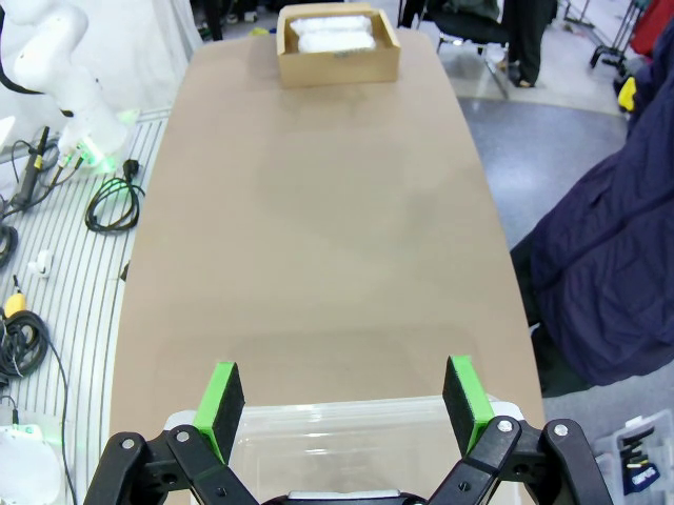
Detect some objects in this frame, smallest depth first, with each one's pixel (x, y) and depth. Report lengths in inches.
clear plastic container: [410, 445]; 17.3 in
brown cardboard box: [381, 64]; 27.6 in
white plastic package: [302, 26]; 29.0 in
white plastic package: [321, 41]; 29.8 in
black chair: [480, 31]; 70.1 in

